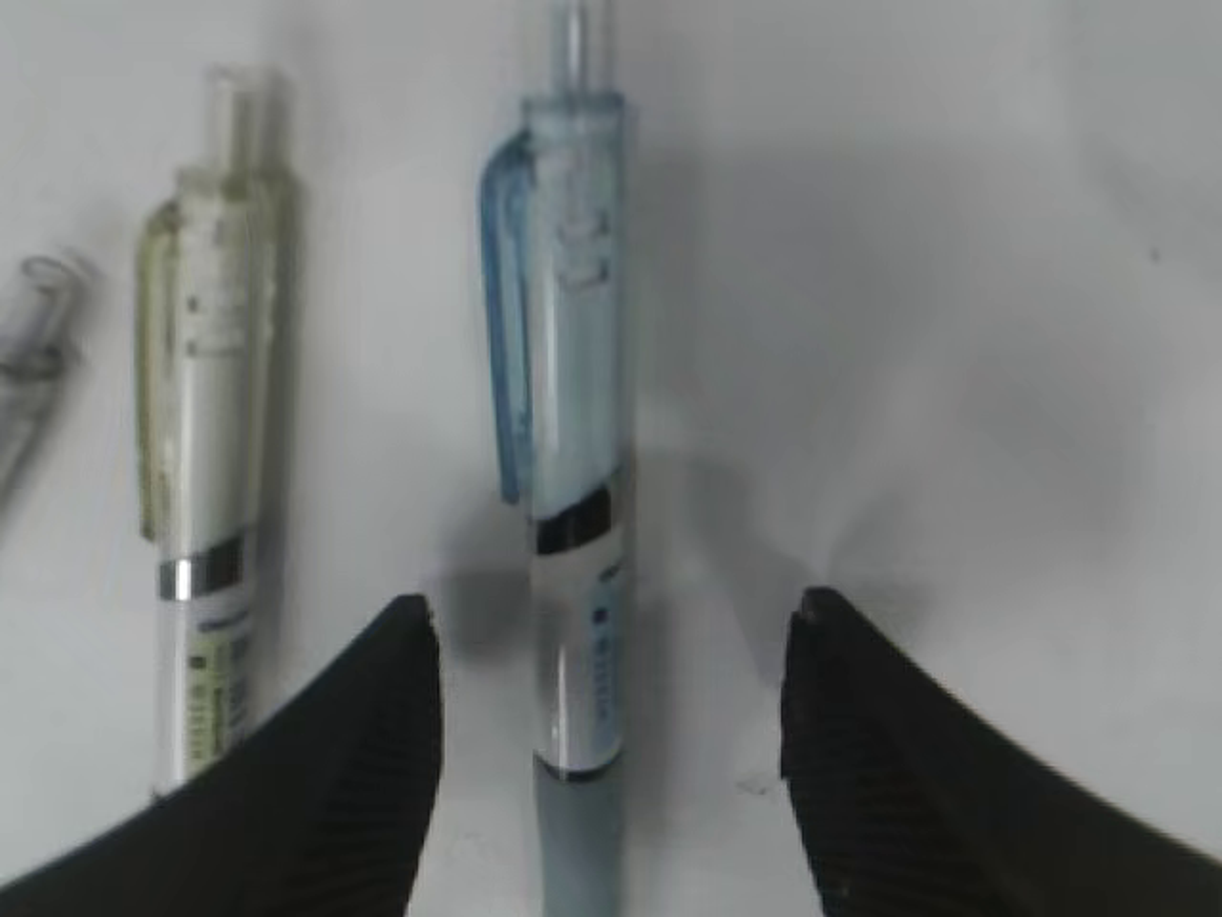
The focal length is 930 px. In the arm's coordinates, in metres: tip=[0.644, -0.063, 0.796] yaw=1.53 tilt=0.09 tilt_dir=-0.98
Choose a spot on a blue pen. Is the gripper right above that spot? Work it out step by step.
Blue pen: pixel (554, 182)
Spot straight below the gripper: (605, 619)
Gap right in the image: about -0.006 m
Gap up in the image: about 0.055 m
Image right, in the arm's axes = (cos(yaw), sin(yaw)) = (cos(1.53), sin(1.53)) = (0.041, 0.999)
Image up, in the arm's axes = (-sin(yaw), cos(yaw)) = (-0.999, 0.041)
Move = gap right * image right + gap up * image up = -0.006 * (0.041, 0.999) + 0.055 * (-0.999, 0.041) = (-0.055, -0.004) m
Goal = tip + move = (0.644, -0.063) + (-0.055, -0.004) = (0.589, -0.067) m
Distance to move = sqrt((-0.055)^2 + (-0.004)^2) = 0.055 m
Lined up (within 0.02 m)? 0.055 >= 0.02, so no
